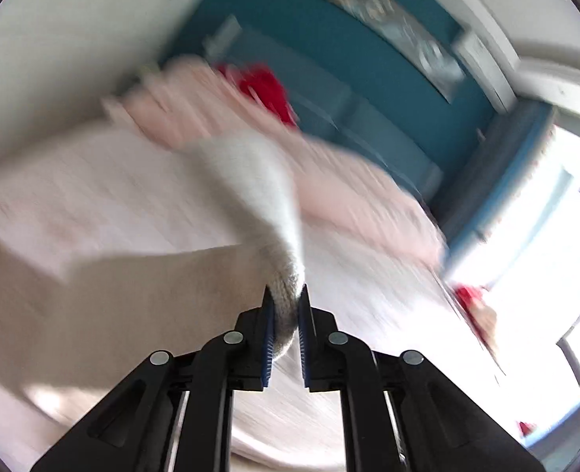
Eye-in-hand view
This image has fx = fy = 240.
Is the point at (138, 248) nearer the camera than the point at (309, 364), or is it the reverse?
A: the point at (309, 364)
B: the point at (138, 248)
A

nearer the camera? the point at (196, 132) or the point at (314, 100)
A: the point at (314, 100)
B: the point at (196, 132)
B

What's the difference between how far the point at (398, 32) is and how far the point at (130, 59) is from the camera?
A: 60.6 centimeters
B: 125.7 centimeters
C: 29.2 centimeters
C

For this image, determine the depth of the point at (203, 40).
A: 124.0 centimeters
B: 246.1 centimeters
A

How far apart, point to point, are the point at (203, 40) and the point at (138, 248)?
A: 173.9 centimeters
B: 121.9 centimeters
A

